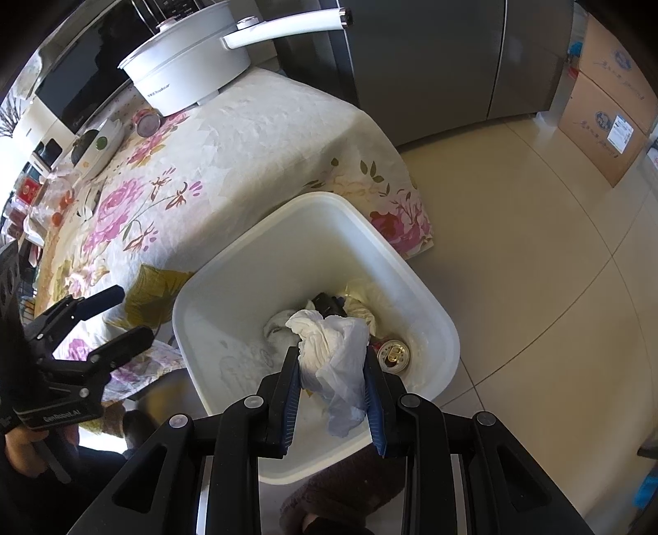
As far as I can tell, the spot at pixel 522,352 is 37.3 cm from the camera.
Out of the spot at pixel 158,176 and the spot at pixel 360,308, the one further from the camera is the spot at pixel 360,308.
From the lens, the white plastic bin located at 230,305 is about 30.4 cm away.
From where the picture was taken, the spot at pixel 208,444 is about 6.1 cm away.
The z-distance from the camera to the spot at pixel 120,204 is 26.3 cm.
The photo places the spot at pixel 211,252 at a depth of 23.1 cm.
